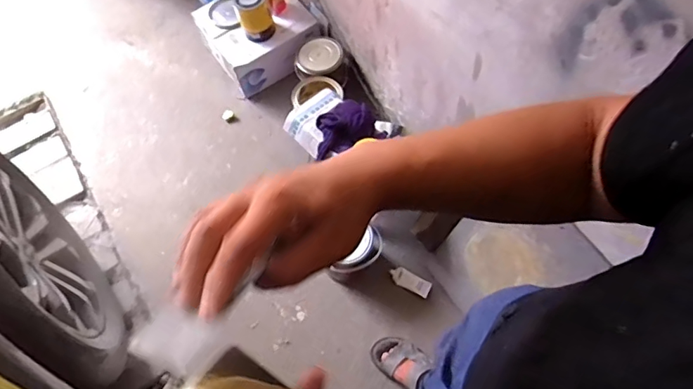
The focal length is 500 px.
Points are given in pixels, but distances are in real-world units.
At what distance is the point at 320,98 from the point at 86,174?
2.799 feet

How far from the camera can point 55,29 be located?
2025 mm

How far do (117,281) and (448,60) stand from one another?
3.754 feet

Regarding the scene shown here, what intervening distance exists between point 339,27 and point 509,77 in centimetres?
76.9

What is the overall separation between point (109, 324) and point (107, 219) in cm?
38.8

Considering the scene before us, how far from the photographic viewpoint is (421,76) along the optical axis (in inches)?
52.21

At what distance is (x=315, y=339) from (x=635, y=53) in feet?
3.347

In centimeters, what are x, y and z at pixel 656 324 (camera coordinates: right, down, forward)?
(15.6, 6.5, 25.0)

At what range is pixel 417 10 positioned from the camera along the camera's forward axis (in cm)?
115.3

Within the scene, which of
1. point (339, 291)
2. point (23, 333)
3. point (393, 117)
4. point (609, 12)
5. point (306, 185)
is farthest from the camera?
point (393, 117)

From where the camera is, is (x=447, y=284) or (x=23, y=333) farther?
(x=447, y=284)

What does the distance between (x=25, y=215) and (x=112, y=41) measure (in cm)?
95.3

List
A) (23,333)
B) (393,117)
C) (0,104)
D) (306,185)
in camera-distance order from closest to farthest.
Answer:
(306,185) < (23,333) < (393,117) < (0,104)

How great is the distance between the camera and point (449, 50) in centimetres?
113.5

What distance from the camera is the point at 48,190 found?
64.20 inches

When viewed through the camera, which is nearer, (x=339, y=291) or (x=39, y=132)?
(x=339, y=291)

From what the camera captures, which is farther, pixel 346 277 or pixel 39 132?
pixel 39 132

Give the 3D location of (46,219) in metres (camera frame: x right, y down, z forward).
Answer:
(-0.823, 0.068, 1.363)

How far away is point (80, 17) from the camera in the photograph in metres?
2.032

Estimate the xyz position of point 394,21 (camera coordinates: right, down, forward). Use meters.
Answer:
(0.123, -0.444, 1.276)

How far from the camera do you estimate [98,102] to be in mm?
1835

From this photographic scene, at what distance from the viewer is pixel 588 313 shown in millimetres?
322

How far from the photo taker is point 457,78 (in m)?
1.173
